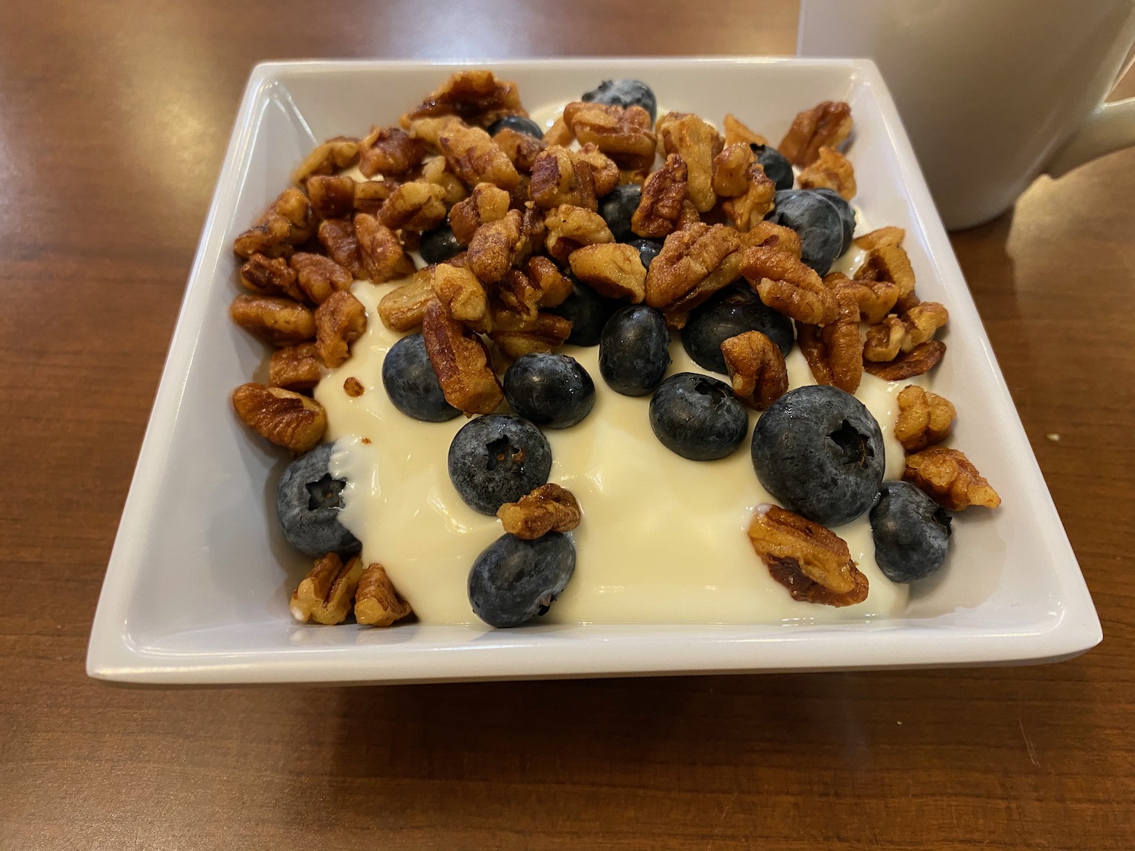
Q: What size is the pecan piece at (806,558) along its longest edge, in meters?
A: 0.020
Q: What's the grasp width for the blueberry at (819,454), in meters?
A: 0.020
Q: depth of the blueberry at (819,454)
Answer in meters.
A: 0.122
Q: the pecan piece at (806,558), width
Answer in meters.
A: 0.010
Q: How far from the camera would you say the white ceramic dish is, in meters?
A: 0.136
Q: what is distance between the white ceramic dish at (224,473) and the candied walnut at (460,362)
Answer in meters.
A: 0.041
